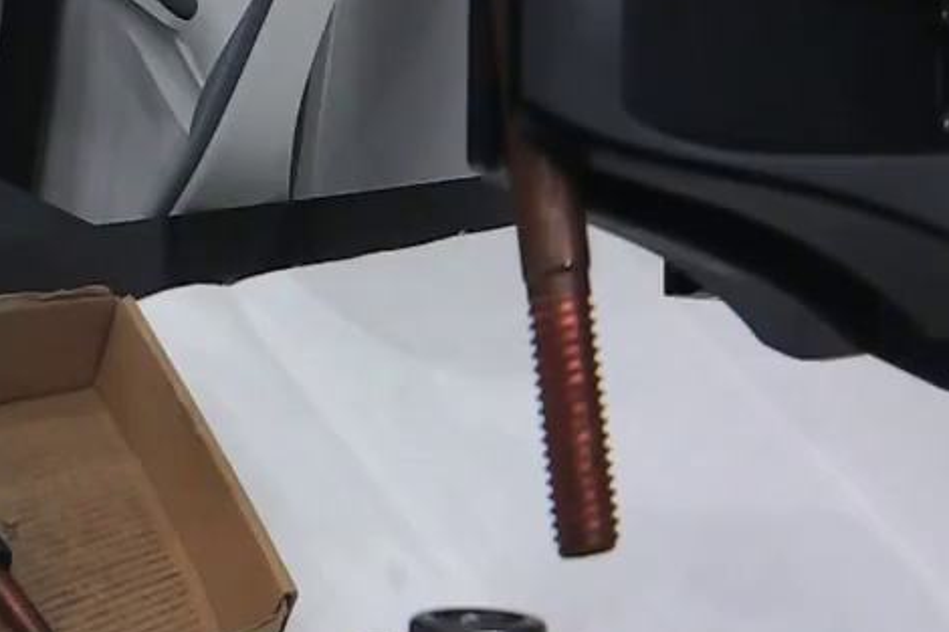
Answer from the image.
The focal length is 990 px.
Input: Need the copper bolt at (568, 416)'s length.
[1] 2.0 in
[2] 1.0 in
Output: [1]
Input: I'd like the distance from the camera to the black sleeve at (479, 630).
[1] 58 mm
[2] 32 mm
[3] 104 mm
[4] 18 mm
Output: [3]
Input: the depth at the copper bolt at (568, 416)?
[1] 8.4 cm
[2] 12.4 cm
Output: [2]
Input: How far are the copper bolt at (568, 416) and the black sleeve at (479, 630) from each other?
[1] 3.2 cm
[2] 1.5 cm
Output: [1]
